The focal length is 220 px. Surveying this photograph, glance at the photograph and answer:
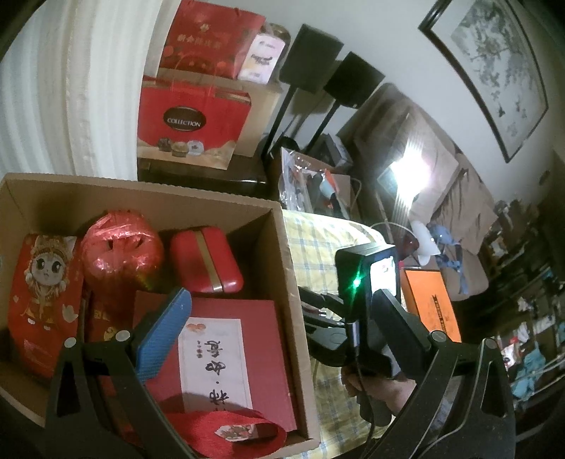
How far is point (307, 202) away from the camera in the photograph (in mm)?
685

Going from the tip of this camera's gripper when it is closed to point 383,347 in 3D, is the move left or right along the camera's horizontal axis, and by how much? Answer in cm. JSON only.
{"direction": "right", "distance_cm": 8.2}

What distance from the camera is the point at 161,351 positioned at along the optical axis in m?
0.074

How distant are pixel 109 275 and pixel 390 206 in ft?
2.521

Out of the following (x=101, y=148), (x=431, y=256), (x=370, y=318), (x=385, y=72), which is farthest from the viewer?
(x=431, y=256)

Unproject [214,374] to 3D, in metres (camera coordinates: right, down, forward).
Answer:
(-0.046, 0.102, 0.121)

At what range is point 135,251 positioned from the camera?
16.0cm

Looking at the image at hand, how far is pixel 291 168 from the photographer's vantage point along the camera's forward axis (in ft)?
2.385

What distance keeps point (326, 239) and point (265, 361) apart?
283 mm

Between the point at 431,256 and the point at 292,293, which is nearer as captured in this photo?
the point at 292,293

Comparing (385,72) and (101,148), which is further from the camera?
(385,72)

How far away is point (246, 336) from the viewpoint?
5.87 inches

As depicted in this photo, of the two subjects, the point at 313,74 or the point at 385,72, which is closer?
the point at 313,74

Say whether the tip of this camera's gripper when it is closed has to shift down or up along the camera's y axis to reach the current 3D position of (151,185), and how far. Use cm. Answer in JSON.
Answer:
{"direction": "up", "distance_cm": 7.4}

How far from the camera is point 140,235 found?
0.172m

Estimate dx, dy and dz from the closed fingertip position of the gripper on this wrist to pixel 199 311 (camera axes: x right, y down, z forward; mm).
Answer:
(-60, 28, 16)

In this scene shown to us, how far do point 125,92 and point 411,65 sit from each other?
1167 millimetres

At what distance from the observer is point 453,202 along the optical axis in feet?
3.621

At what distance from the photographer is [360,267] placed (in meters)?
0.157

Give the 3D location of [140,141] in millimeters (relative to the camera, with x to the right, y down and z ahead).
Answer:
(-386, -239, 477)

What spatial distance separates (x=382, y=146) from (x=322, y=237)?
71.7 cm

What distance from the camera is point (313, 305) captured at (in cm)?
27.1

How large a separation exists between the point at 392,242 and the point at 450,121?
1038 millimetres

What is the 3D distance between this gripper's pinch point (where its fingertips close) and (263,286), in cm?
9.6

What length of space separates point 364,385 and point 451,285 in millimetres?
1208

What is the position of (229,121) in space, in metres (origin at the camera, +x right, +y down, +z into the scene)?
(-0.131, -0.274, 0.505)

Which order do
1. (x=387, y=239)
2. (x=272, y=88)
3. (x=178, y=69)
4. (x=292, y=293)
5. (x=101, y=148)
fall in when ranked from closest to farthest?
(x=292, y=293), (x=101, y=148), (x=178, y=69), (x=272, y=88), (x=387, y=239)
